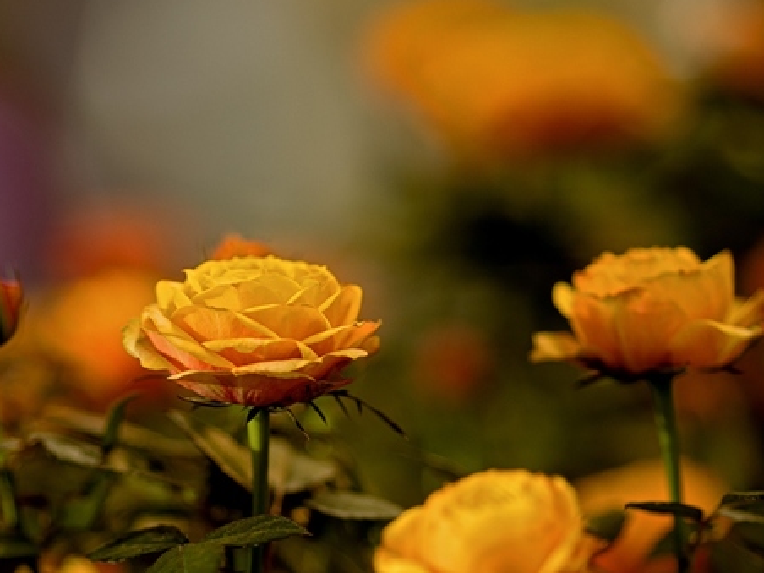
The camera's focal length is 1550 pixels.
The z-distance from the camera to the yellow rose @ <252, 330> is 24.8 centimetres.
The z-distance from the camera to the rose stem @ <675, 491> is 29.5 centimetres.
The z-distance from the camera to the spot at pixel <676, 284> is 27.0 centimetres.
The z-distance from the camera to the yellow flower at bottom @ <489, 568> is 22.4 centimetres.
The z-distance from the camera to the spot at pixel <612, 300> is 27.1 centimetres.
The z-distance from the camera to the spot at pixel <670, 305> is 27.0 centimetres.
